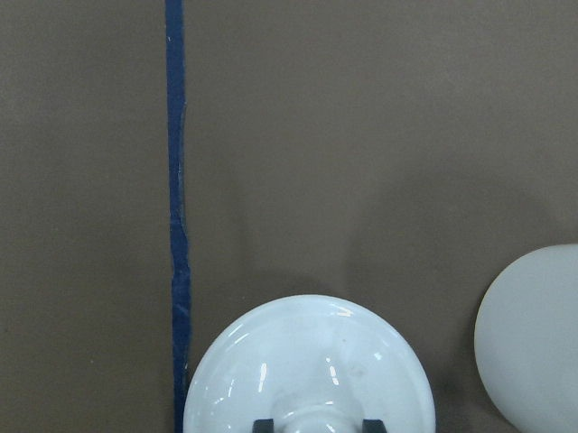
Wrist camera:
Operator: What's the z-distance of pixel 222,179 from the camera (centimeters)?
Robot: 21.4 centimeters
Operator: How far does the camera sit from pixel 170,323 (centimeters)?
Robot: 20.6 centimeters
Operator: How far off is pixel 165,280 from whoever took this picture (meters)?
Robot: 0.208 meters
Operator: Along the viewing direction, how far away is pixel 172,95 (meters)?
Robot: 0.218 meters
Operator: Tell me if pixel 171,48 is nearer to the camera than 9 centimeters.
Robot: No
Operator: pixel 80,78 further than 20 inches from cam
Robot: No
